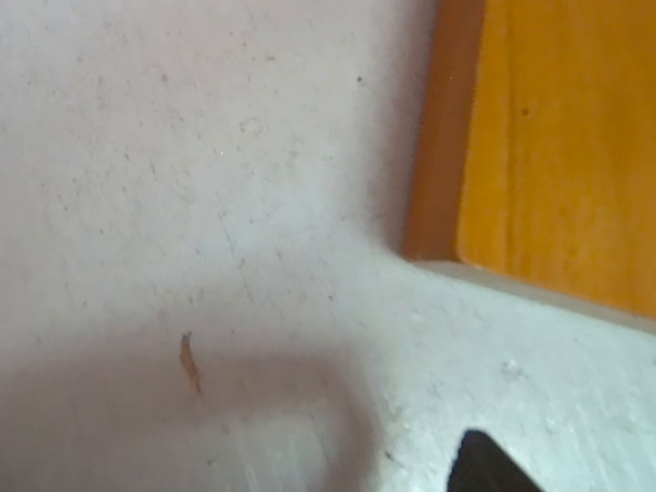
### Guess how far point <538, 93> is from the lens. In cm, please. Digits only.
11.6

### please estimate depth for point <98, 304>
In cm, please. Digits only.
10.4

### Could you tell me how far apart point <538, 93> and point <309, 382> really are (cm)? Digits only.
6.3

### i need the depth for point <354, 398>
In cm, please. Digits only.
12.1

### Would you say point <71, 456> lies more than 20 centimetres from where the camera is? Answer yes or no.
No

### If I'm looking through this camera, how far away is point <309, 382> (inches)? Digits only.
4.6

